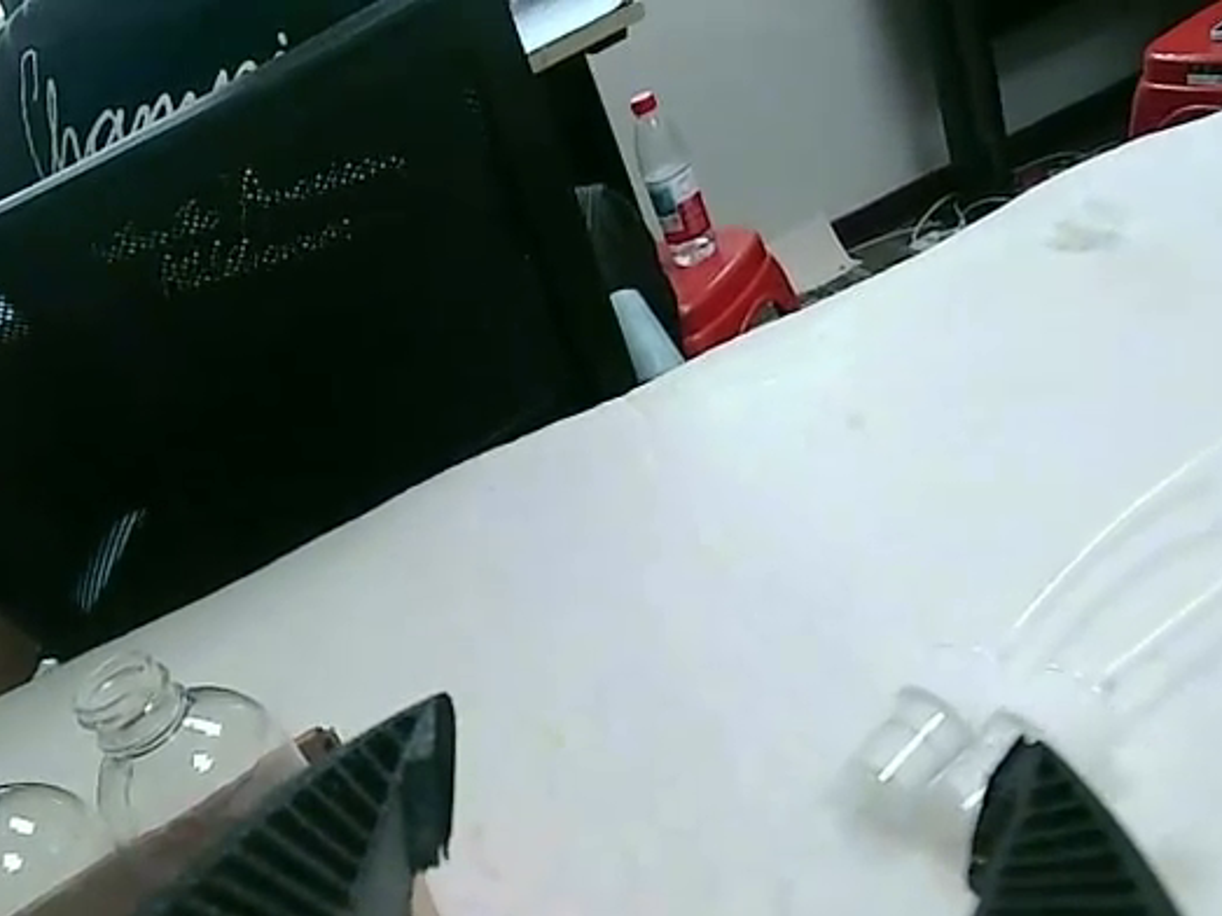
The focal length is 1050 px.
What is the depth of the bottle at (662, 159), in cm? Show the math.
Physical span ≈ 24.9 cm
Edge pixels: (640, 95), (699, 262)
Span in the image = sqrt((699 - 640)^2 + (262 - 95)^2) = 177 px
Distance from the camera = focal length * physical span / span in the image = 1050 * 24.9 / 177 = 147.7 cm
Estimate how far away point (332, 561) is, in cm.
49.2
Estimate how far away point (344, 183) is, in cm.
55.6
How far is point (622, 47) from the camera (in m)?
2.030
